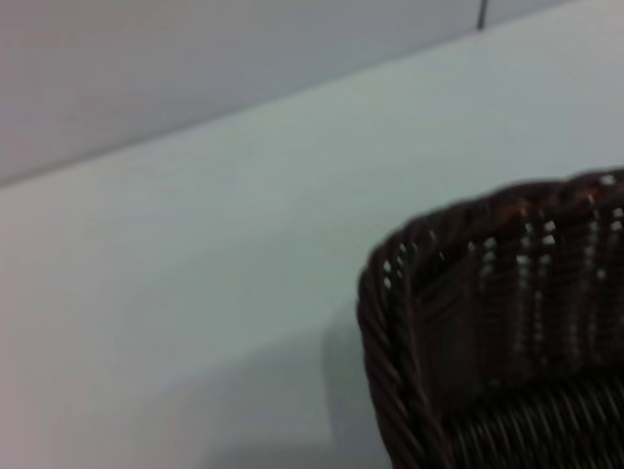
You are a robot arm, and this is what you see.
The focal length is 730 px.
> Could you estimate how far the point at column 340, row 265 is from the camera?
15.2 in
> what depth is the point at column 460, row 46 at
18.2 in
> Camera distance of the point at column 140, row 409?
13.8 in
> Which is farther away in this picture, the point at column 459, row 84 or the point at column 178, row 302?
the point at column 459, row 84
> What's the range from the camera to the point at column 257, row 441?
13.3 in
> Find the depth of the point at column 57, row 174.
16.9 in
